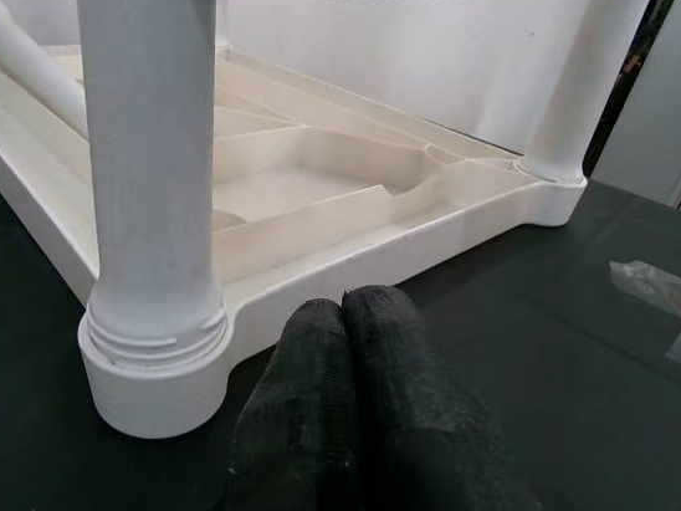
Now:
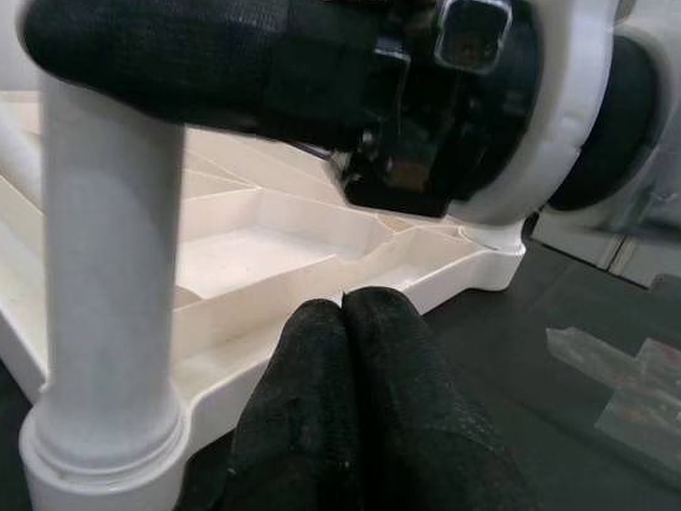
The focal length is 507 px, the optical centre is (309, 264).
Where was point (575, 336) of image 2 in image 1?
[642, 269]
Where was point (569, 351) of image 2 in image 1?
[636, 283]
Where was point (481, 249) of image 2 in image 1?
[538, 181]
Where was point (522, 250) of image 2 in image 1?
[583, 182]
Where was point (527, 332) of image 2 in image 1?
[589, 265]
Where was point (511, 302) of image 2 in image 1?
[571, 237]
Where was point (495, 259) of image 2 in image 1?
[553, 192]
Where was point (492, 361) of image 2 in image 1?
[551, 292]
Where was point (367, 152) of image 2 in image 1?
moved
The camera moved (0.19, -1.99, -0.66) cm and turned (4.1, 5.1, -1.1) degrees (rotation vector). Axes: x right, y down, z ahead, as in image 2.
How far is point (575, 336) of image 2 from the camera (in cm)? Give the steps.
Match in image 1: (642, 269)
Lens distortion: small
Without the rotation = (642, 269) rotated by (-4.1, -5.1, 1.1) degrees = (581, 310)
Disparity in y = 310 - 336 = -26 px
Pixels from centre = 310 - 264 = 46 px
Depth = (focal length · move down - pixels from centre · move ahead) / disparity = (507 · (-1.99) - 46 · (-0.66)) / (-26) = (-1008.93 - (-30.36)) / (-26) = -978.57 / (-26) = 37.6 cm
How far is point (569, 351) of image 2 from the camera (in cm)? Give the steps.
Match in image 1: (636, 283)
Lens distortion: small
Without the rotation = (636, 283) rotated by (-4.1, -5.1, 1.1) degrees = (576, 323)
Disparity in y = 323 - 351 = -28 px
Pixels from centre = 323 - 264 = 59 px
Depth = (focal length · move down - pixels from centre · move ahead) / disparity = (507 · (-1.99) - 59 · (-0.66)) / (-28) = (-1008.93 - (-38.94)) / (-28) = -969.99 / (-28) = 34.6 cm
